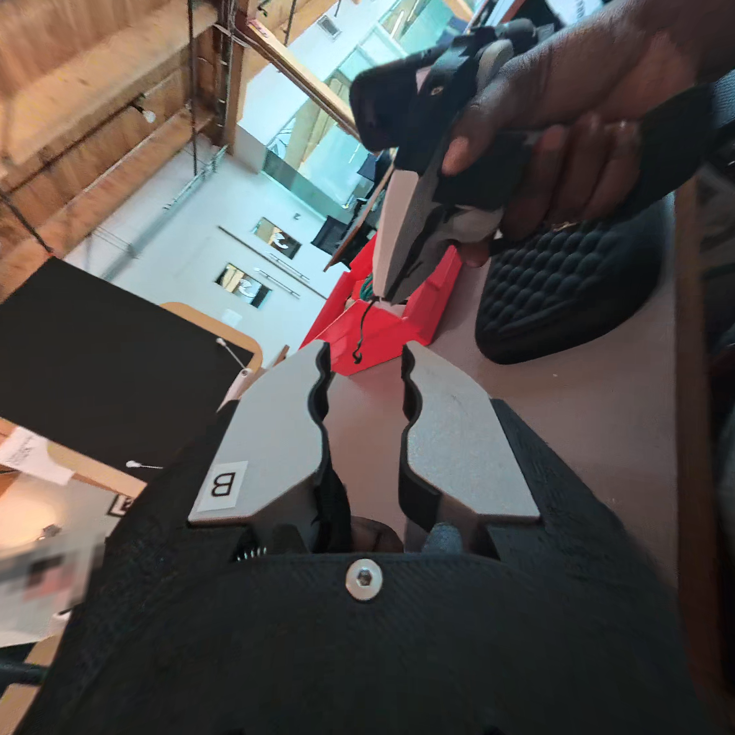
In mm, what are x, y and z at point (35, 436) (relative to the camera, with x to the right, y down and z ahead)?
(-2260, 472, 2096)

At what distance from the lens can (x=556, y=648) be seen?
4.2 cm

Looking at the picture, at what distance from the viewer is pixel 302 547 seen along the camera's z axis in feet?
0.187

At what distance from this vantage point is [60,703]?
0.041 metres

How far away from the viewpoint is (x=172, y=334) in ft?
1.979

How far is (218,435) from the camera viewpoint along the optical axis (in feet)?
0.265

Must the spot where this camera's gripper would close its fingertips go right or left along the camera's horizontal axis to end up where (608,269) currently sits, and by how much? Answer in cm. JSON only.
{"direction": "right", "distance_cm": 14.0}

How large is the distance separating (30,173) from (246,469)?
4661mm

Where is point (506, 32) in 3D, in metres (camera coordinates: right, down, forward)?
(0.075, -0.181, 0.166)

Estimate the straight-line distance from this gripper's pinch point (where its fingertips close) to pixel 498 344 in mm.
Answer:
135

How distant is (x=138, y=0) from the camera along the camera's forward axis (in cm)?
292.9

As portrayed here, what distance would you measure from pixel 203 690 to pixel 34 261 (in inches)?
194.59

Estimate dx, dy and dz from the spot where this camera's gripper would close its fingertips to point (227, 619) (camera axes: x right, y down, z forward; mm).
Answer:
(-20, 47, -98)

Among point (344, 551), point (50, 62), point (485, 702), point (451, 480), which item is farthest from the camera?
point (50, 62)

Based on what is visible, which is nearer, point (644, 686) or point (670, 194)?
point (644, 686)

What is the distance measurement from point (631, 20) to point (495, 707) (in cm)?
23.2

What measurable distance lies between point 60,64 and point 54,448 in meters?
4.040

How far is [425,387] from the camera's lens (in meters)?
0.098

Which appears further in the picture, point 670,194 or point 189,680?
point 670,194

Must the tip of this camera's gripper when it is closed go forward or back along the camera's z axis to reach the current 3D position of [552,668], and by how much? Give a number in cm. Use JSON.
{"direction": "back", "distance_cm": 10.3}

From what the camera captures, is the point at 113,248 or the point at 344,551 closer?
the point at 344,551

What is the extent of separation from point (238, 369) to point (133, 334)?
8.09 inches

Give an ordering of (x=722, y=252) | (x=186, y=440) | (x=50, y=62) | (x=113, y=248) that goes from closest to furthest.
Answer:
(x=722, y=252)
(x=186, y=440)
(x=50, y=62)
(x=113, y=248)

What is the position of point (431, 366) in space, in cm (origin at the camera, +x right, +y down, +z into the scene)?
(2.2, 0.0, 10.7)

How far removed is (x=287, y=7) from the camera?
454.0cm

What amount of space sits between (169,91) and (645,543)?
5849 millimetres

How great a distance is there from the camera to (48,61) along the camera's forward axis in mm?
2540
